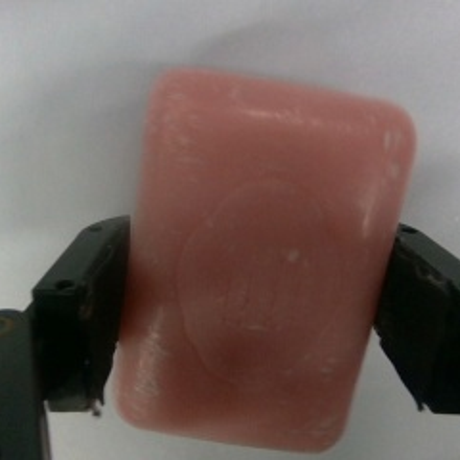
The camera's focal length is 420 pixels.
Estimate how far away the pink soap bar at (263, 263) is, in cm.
7.3
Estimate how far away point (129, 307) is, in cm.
7.6
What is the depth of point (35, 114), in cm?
10.3
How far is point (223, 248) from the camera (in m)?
0.069
